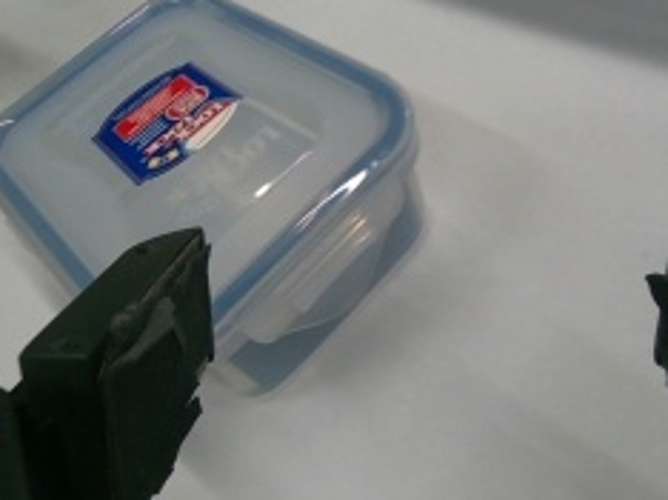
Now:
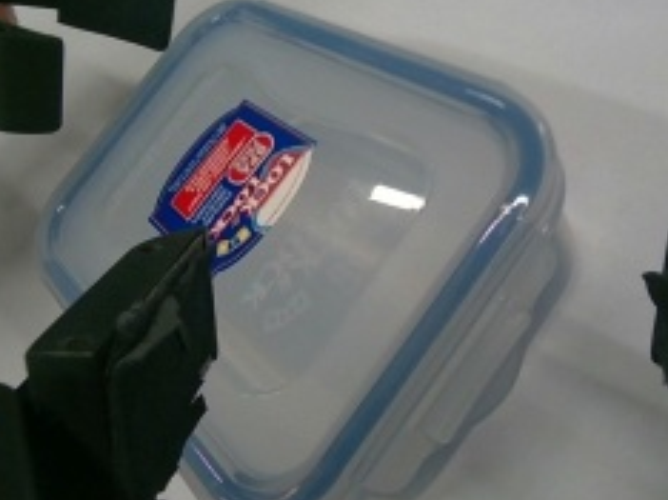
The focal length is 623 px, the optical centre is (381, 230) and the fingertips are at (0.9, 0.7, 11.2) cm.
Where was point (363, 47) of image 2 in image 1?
[291, 38]
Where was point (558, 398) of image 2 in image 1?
[397, 325]
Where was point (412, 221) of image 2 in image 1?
[305, 157]
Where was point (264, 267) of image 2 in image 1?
[185, 178]
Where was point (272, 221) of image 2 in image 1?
[198, 147]
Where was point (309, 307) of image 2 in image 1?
[217, 206]
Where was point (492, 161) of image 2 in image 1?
[369, 124]
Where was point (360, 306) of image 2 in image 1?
[256, 208]
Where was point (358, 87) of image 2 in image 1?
[281, 64]
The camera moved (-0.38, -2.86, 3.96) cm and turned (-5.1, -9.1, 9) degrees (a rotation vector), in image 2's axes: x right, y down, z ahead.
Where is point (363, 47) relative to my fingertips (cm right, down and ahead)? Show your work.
Match in image 1: (291, 38)
Lens distortion: small
With the camera's turn undone = (291, 38) rotated by (5.1, 9.1, -9) degrees = (355, -12)
Disparity in y = -12 - 47 = -59 px
Pixels from centre = -12 - 230 = -242 px
Depth = (focal length · move down - pixels from centre · move ahead) / disparity = (623 · (-2.86) - (-242) · 3.96) / (-59) = (-1781.78 - (-958.32)) / (-59) = -823.46 / (-59) = 14.0 cm
Right of the camera = (x - centre x) · depth / focal length = (363 - 381) · 14.0 / 623 = -0.4 cm
Down from the camera = (y - centre y) · depth / focal length = (47 - 230) · 14.0 / 623 = -4.1 cm
Offset = (right, down, depth) - fingertips = (-0.4, -4.1, 14.0) - (0.9, 0.7, 11.2) = (-1.3, -4.8, 2.8) cm
Is that point where the fingertips would close? no
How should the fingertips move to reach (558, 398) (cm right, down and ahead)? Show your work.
Match in image 1: (397, 325)
Lens distortion: small
With the camera's turn undone = (397, 325) rotated by (5.1, 9.1, -9) degrees = (507, 259)
Disparity in y = 259 - 398 = -139 px
Pixels from centre = 259 - 230 = 29 px
Depth = (focal length · move down - pixels from centre · move ahead) / disparity = (623 · (-2.86) - 29 · 3.96) / (-139) = (-1781.78 - 114.84) / (-139) = -1896.62 / (-139) = 13.6 cm
Right of the camera = (x - centre x) · depth / focal length = (558 - 381) · 13.6 / 623 = 3.9 cm
Down from the camera = (y - centre y) · depth / focal length = (398 - 230) · 13.6 / 623 = 3.7 cm
Offset = (right, down, depth) - fingertips = (3.9, 3.7, 13.6) - (0.9, 0.7, 11.2) = (3.0, 3.0, 2.4) cm
Is that point where the fingertips would close? no
